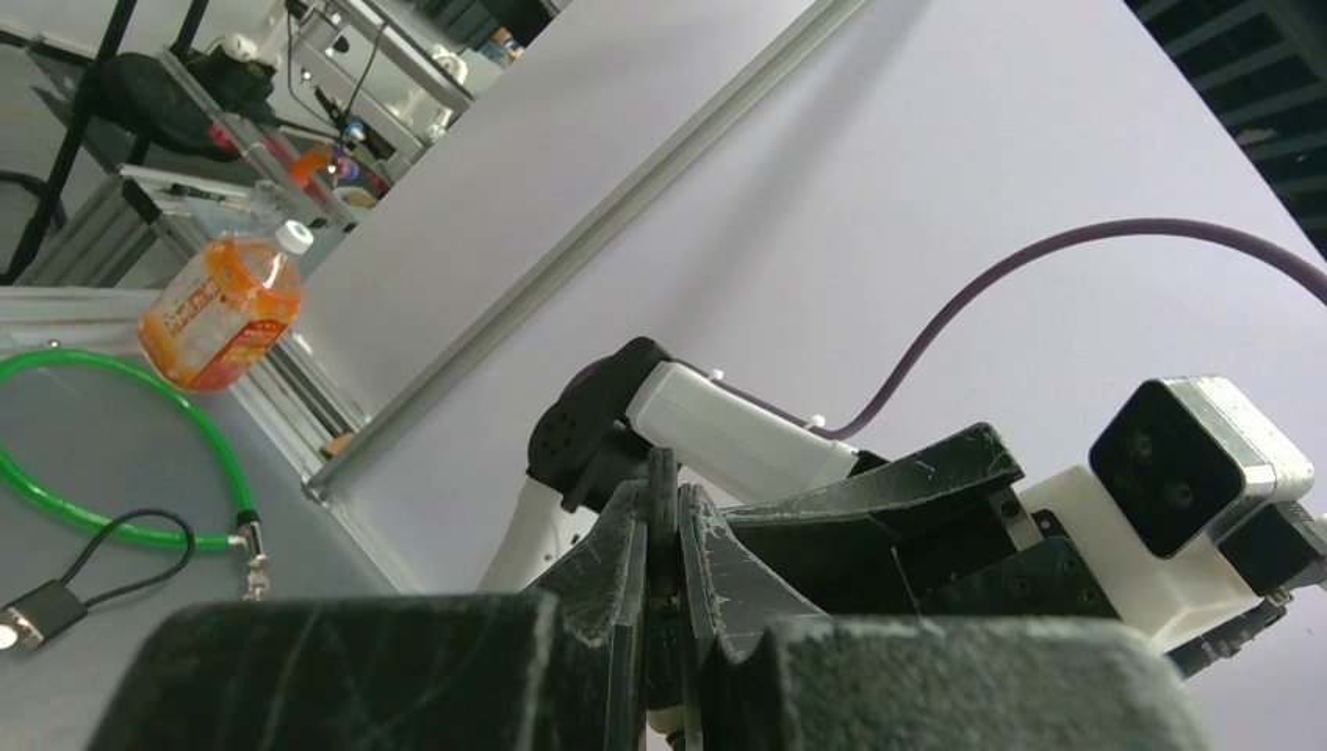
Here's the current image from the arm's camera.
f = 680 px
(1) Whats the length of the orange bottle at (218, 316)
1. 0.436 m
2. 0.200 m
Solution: 2
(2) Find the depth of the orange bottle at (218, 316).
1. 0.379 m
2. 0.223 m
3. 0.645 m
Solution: 3
